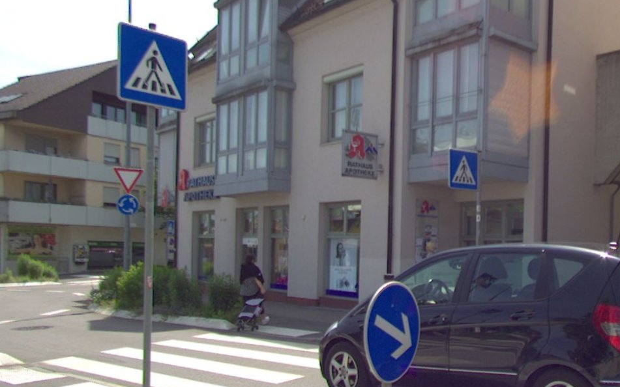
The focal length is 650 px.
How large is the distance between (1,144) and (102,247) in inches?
337

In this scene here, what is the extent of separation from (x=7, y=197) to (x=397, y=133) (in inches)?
1308

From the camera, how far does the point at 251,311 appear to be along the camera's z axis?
507 inches

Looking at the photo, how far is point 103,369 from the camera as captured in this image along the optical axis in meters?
9.14

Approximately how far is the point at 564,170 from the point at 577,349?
10.7m

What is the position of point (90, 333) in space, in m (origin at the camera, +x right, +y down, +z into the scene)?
(-4.42, 2.83, 14.10)

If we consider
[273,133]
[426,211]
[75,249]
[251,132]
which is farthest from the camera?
[75,249]

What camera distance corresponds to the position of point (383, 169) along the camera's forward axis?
50.2ft

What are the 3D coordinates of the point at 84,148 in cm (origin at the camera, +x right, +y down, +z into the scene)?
(-1384, -260, 4424)

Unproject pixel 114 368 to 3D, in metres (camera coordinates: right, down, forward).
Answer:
(-2.66, 2.37, 9.40)

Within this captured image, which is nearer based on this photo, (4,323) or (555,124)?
(555,124)

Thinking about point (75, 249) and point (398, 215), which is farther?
point (75, 249)

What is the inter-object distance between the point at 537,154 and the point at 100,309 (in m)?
12.2

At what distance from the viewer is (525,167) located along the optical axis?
13.7 meters

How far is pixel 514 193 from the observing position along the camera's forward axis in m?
14.1

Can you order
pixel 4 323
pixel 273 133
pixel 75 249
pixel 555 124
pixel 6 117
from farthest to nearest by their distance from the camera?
pixel 75 249 → pixel 6 117 → pixel 273 133 → pixel 4 323 → pixel 555 124

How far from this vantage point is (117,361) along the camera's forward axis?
9.83 m

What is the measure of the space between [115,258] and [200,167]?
81.4ft

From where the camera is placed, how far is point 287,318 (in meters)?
15.1

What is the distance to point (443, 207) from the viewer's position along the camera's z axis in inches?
610

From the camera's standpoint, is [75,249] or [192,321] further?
[75,249]

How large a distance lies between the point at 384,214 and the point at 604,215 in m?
5.43

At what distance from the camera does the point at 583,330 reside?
4431mm
